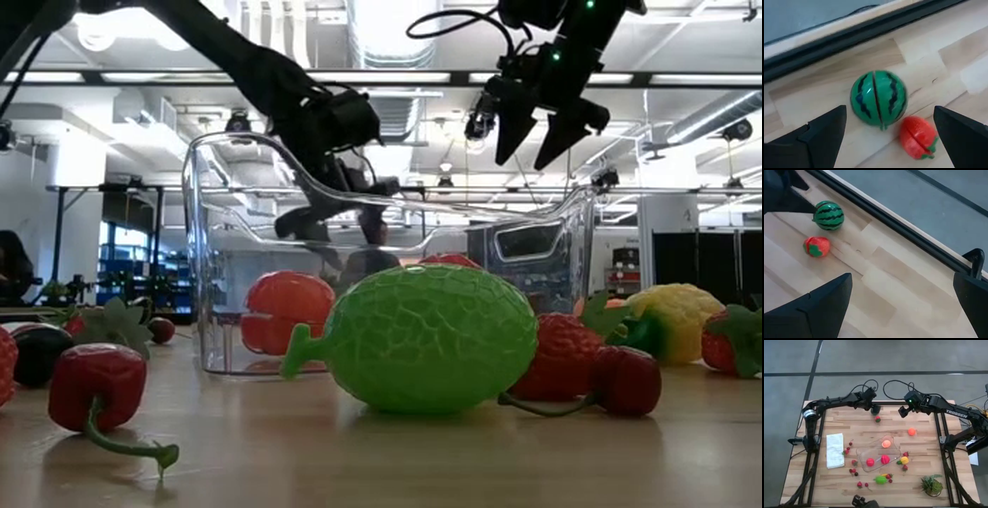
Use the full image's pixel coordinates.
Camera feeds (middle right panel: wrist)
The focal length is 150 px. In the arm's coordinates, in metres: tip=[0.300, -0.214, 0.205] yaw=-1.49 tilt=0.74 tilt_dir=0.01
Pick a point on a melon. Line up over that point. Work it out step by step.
Melon: pixel (828, 215)
Spot straight below the gripper: (891, 302)
Gap right in the picture ≈ -0.131 m
Gap up in the picture ≈ 0.161 m
Picture right, in the arm's axes = (cos(yaw), sin(yaw)) = (cos(-1.49), sin(-1.49)) = (0.081, -0.997)
Picture up, in the arm's axes = (-sin(yaw), cos(yaw)) = (0.997, 0.081)
Move = gap right × picture right + gap up × picture up = -0.131 × (0.081, -0.997) + 0.161 × (0.997, 0.081) = (0.150, 0.144) m
Target = tip + move = (0.300, -0.214) + (0.150, 0.144) = (0.450, -0.070) m
Length of the move = √(0.150² + 0.144²) = 0.208 m
Lined up already (within 0.02 m)? 0.208 ≥ 0.02, so no
